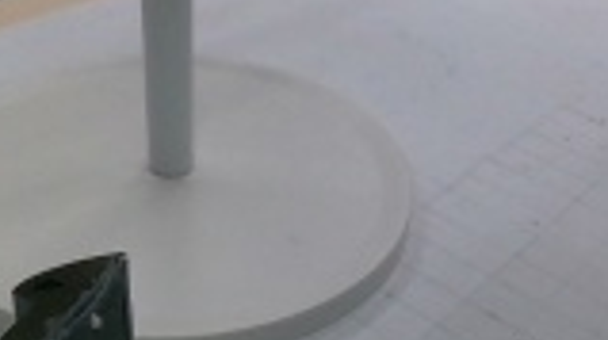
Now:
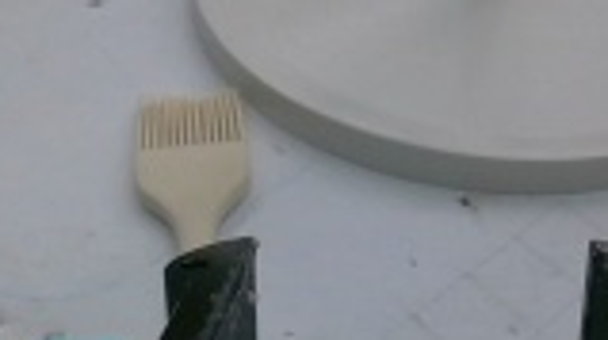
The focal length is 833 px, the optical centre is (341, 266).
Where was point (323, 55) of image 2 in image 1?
[9, 254]
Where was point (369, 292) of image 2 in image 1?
out of view
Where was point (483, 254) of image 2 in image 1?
out of view
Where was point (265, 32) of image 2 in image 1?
out of view
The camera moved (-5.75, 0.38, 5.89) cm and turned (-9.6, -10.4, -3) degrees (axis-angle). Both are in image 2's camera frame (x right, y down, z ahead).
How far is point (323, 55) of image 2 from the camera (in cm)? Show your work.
Same point in image 1: (9, 254)
Lens distortion: small
Without the rotation = (9, 254) rotated by (9.6, 10.4, 3) degrees = (175, 104)
Disparity in x = 175 - 323 = -148 px
Pixels from centre = 175 - 341 = -166 px
Depth = (focal length * move right - pixels from centre * move ahead) / disparity = (833 * (-5.75) - (-166) * 5.89) / (-148) = (-4789.75 - (-977.74)) / (-148) = -3812.01 / (-148) = 25.8 cm
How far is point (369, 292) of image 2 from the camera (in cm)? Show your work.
Same point in image 1: out of view, so can't triangulate
Estimated depth ≈ 21.0 cm
